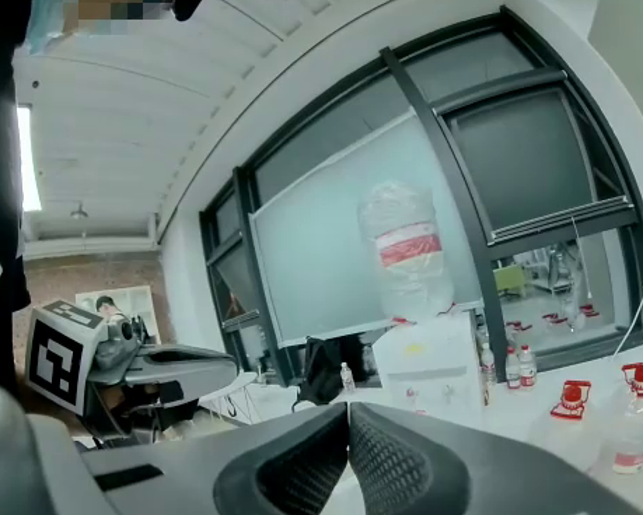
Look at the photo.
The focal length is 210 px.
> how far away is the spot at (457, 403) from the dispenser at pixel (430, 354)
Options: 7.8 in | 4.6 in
7.8 in
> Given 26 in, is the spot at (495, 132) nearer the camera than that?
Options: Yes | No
No
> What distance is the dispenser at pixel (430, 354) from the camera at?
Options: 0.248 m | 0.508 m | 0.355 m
0.508 m
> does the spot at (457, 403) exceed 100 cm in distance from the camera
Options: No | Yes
No
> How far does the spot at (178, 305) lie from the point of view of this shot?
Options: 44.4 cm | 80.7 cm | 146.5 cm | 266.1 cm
266.1 cm
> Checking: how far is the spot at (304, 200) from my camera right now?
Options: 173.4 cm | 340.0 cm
173.4 cm
